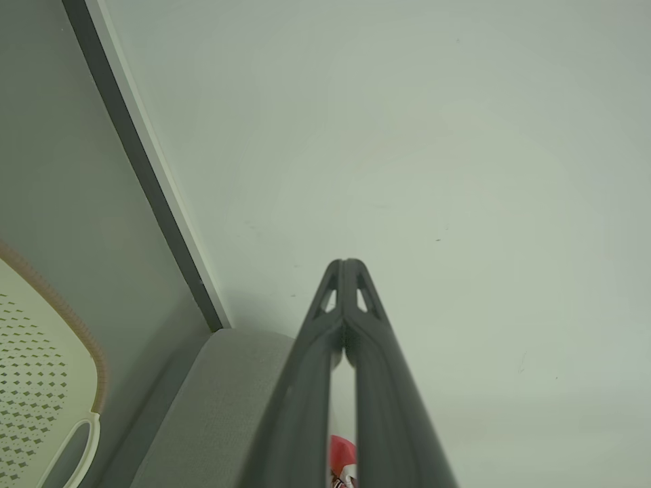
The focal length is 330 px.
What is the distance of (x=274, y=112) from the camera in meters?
0.418

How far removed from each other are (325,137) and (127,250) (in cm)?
32.4

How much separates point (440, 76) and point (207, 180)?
13.35 inches

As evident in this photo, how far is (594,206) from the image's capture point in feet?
1.186

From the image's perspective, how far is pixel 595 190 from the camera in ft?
1.163

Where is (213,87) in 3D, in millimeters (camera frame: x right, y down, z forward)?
(-141, -197, 425)

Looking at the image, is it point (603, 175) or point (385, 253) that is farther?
point (385, 253)

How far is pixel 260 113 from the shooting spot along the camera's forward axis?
1.388 feet

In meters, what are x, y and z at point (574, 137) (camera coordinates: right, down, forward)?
(0.267, -0.115, 0.338)

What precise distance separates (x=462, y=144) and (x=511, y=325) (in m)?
0.275

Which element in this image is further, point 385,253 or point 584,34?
point 385,253

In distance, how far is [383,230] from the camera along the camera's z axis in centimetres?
44.9

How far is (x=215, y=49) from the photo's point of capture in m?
0.402

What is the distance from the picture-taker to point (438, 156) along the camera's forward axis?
0.386 metres

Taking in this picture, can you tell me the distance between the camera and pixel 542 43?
12.24 inches

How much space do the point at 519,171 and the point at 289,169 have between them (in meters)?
0.282

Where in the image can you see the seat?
(211, 407)

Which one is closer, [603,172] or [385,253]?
[603,172]
